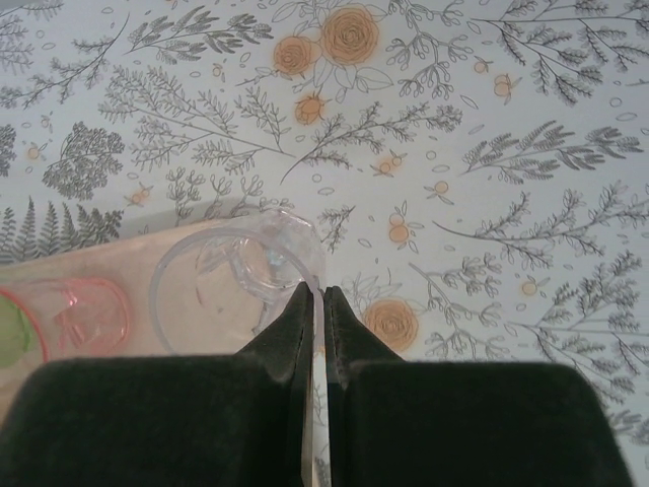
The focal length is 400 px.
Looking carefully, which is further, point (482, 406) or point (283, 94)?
point (283, 94)

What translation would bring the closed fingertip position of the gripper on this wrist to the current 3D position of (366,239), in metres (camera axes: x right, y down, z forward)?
(0.030, -0.020, 0.130)

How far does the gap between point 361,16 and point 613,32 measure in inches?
6.23

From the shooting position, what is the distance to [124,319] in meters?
0.304

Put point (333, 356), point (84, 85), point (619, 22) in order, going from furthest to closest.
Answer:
point (84, 85), point (619, 22), point (333, 356)

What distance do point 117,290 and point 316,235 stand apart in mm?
162

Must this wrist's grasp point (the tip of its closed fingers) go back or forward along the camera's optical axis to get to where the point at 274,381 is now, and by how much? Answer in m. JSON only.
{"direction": "back", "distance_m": 0.105}

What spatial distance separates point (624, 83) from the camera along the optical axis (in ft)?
0.814

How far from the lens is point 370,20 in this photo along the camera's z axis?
0.877ft

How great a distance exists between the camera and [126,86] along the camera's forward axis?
298 millimetres

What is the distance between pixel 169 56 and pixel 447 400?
32.3 centimetres

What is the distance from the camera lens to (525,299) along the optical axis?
0.267 meters

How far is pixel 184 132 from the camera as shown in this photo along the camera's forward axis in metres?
0.294

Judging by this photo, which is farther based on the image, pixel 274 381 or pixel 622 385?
pixel 622 385

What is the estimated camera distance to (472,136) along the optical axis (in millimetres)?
264

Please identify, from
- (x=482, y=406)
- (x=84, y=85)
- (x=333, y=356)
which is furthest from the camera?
(x=84, y=85)

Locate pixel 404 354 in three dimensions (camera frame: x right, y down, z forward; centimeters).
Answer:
(5.5, 8.0, 28.2)

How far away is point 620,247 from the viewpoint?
0.838 feet

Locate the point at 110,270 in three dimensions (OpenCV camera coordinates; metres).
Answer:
(-0.167, 0.022, 0.306)

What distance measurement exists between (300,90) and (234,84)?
1.92 inches

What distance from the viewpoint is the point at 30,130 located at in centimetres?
31.3

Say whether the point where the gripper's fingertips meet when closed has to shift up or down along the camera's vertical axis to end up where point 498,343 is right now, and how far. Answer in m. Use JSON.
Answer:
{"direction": "down", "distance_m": 0.050}

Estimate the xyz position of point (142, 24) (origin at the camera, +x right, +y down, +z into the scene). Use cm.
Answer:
(-13.6, -16.0, 29.2)

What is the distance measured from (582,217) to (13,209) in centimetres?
42.5

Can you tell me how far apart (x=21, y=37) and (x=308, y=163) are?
0.249 meters

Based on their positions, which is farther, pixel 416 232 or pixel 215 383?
pixel 416 232

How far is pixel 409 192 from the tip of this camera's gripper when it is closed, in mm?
146
